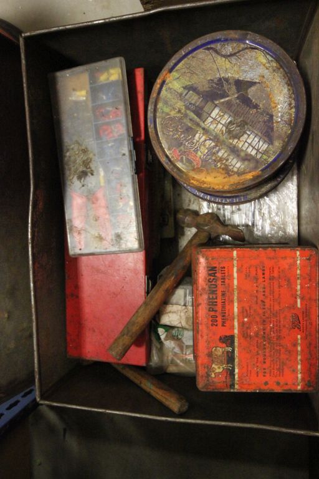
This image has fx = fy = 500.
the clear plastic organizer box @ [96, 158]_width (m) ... 0.097
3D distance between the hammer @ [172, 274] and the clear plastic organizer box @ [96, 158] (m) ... 0.183
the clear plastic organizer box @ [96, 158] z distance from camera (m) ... 0.667
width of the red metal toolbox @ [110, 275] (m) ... 0.111
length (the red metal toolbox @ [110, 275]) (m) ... 0.403
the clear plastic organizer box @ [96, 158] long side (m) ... 0.249
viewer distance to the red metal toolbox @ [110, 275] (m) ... 0.691
